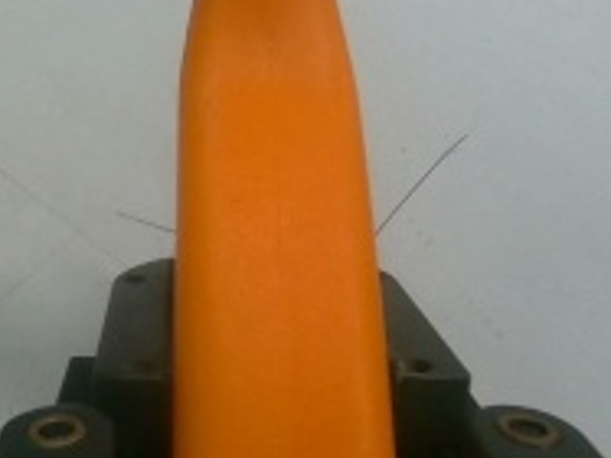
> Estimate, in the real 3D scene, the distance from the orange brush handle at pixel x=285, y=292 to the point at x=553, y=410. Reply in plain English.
They're about 153 millimetres apart.
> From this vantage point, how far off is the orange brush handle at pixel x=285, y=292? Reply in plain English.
80 millimetres, roughly.
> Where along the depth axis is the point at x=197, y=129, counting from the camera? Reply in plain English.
It's roughly 90 millimetres from the lens.
